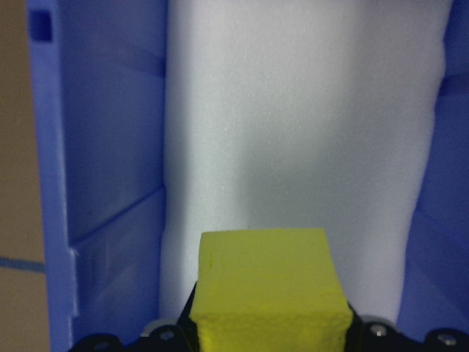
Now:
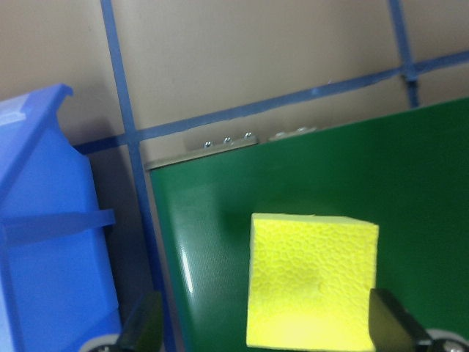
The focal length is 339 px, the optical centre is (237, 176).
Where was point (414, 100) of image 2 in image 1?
out of view
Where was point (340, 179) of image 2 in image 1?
out of view
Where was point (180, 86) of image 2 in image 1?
out of view
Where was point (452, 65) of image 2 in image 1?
out of view
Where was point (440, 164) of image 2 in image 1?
out of view
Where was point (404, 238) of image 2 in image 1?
out of view
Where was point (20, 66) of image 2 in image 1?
out of view
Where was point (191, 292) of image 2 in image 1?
out of view
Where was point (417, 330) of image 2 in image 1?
on the gripper
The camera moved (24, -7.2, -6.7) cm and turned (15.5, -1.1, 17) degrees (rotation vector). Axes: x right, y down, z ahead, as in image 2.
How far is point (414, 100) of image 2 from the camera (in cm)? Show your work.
In image 1: out of view, so can't triangulate
Depth ≈ 28.6 cm
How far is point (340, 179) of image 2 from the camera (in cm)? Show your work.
In image 1: out of view, so can't triangulate
Depth ≈ 22.7 cm
